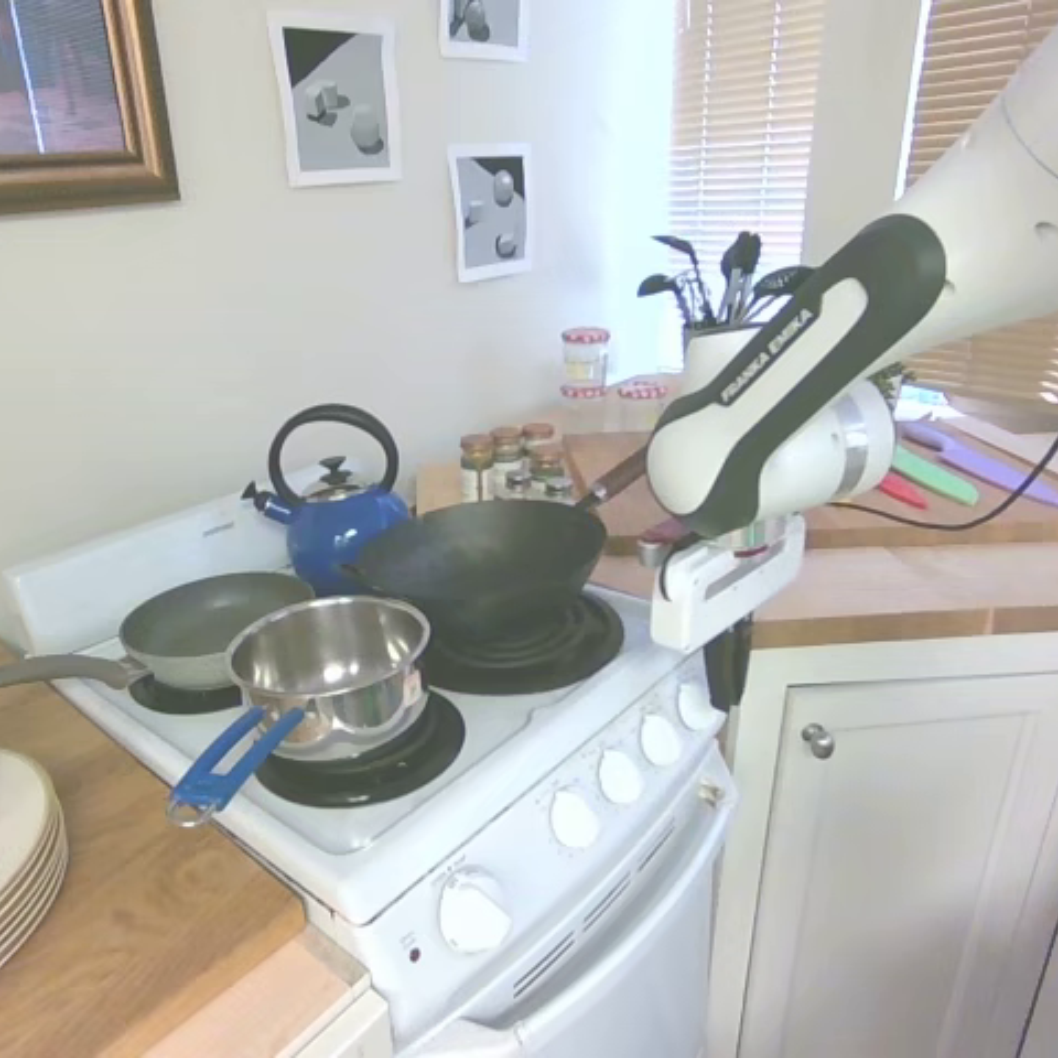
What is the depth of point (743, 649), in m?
0.784
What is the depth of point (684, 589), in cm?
69.0
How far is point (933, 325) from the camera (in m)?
0.453
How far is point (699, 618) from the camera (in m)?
0.708
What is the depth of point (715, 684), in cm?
79.6
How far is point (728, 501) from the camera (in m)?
0.572
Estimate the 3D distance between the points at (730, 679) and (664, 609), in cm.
13.0
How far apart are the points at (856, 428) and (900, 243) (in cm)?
17.6
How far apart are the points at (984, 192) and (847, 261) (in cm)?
6.6
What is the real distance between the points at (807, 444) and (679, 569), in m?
0.155
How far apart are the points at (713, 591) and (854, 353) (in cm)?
28.7
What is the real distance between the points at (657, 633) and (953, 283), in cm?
35.6
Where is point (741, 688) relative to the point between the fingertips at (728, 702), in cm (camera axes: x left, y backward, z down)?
-0.8, 1.1, -1.4
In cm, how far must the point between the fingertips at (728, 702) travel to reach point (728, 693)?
2.2
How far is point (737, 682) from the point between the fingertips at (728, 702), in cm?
2.9
